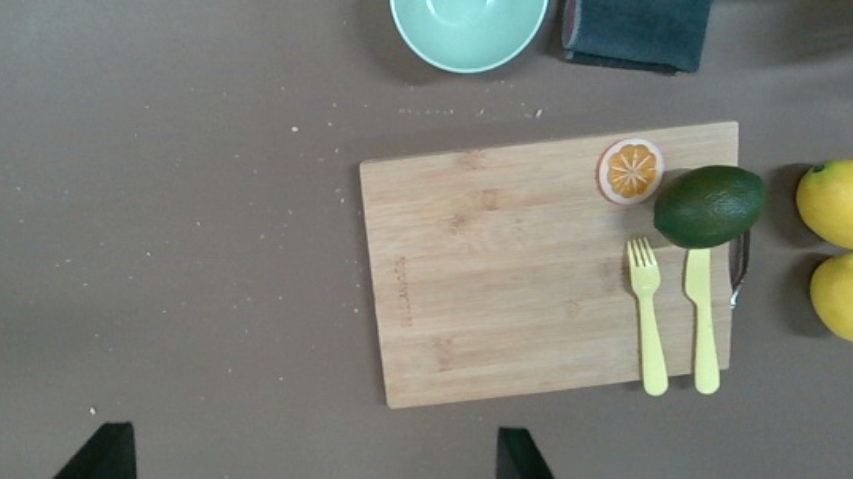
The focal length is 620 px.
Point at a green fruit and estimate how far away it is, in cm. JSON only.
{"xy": [712, 203], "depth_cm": 48.0}
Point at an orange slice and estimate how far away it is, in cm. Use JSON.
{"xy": [631, 167], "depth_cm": 52.6}
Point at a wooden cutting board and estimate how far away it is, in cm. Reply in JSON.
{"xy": [497, 243], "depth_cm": 54.4}
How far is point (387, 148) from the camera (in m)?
0.537
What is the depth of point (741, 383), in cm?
59.5
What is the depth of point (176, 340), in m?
0.577
